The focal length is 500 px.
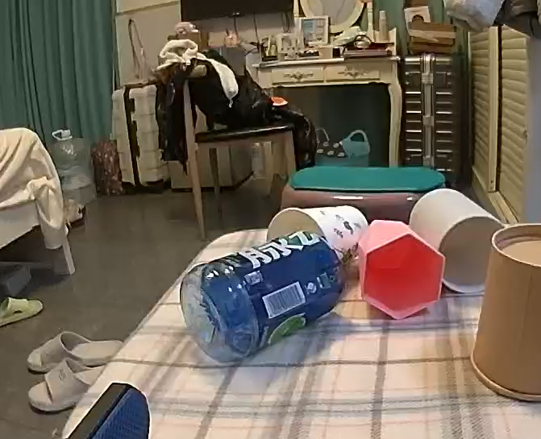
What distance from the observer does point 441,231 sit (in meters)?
0.390

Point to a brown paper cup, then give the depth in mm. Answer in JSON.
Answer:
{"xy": [538, 313], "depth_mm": 243}

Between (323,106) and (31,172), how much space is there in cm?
160.5

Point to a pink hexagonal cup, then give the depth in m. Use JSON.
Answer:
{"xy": [401, 269], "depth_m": 0.363}

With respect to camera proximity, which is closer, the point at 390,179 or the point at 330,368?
the point at 330,368

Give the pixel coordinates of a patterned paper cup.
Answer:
(316,228)

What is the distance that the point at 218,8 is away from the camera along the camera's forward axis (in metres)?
2.838

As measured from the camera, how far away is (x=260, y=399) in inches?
11.69

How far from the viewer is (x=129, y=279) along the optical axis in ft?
5.835

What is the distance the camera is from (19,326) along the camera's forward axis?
4.871ft

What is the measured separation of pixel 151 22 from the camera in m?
3.037

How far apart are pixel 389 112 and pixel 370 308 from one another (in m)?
2.302

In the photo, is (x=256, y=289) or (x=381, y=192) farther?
(x=381, y=192)

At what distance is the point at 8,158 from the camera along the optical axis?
59.92 inches

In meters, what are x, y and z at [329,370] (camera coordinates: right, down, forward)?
(0.038, 0.100, 0.318)

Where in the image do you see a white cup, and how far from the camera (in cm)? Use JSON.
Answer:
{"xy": [453, 241], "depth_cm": 38.4}

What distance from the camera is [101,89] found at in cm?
330.2

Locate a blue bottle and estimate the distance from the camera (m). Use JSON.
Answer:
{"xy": [264, 298], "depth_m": 0.327}

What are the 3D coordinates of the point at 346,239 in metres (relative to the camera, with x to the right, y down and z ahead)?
(0.067, 0.018, 0.436)

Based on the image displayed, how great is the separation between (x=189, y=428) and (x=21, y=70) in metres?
3.886

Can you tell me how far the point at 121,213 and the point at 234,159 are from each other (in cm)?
69.3

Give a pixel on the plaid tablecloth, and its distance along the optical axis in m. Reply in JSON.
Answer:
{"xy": [385, 422], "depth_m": 0.262}

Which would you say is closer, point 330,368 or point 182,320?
point 330,368
